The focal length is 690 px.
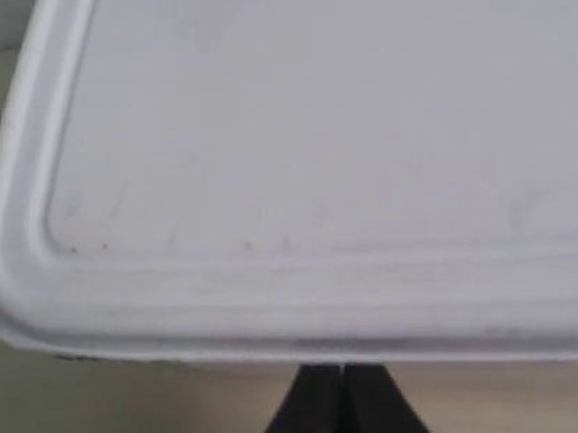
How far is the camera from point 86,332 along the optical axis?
11.8cm

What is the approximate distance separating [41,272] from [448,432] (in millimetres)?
90

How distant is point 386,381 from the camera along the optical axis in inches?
4.08

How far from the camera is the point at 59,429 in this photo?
0.19m

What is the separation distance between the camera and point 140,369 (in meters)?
0.19

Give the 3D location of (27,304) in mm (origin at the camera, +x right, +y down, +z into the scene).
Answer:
(-45, 15, 122)

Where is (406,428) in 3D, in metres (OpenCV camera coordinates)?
(0.015, 0.028, 0.090)

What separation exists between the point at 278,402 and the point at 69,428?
60 millimetres

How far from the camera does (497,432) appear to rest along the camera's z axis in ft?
0.48

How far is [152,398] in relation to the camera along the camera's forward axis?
0.18 metres

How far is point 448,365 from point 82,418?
0.10m

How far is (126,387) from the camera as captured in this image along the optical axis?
0.19 metres

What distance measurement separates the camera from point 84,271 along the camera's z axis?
0.401 feet

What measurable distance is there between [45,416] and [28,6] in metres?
0.14

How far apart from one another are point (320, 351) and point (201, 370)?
8.4 cm

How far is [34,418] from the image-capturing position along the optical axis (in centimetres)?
19.6

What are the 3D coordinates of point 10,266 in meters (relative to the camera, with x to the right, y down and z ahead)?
(-0.049, 0.009, 0.126)
